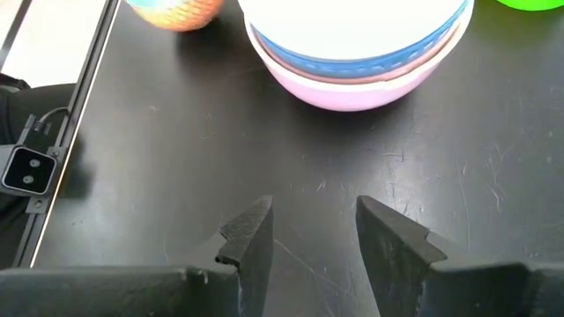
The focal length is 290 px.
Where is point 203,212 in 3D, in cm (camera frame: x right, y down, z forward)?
(-8.1, 5.3, 28.6)

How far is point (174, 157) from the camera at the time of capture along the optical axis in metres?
0.314

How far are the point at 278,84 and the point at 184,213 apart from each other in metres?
0.174

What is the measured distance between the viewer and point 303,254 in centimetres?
25.8

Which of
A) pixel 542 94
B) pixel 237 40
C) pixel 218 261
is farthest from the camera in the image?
pixel 237 40

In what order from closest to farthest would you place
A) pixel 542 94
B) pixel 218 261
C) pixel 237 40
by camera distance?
pixel 218 261, pixel 542 94, pixel 237 40

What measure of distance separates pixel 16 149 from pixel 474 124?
1.515 ft

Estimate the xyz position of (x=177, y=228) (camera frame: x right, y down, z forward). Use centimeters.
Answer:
(-10.6, 6.9, 28.3)

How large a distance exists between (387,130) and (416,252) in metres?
0.245

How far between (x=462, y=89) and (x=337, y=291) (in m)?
0.238

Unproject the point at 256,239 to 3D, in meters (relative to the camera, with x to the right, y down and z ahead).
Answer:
(-0.007, 0.020, 0.073)

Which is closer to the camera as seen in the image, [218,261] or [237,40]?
[218,261]

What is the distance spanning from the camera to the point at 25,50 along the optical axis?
148.4cm

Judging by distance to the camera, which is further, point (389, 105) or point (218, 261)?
point (389, 105)

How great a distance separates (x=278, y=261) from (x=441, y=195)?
0.160 meters

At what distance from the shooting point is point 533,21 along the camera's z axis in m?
0.312

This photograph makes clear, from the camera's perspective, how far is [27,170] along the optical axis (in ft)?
0.981

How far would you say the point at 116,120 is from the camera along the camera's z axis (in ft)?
1.134

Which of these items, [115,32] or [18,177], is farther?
[115,32]

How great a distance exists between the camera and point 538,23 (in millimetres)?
310

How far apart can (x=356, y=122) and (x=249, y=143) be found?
0.115 metres

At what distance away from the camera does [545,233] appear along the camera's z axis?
9.33 inches

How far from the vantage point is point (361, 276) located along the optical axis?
24.4cm
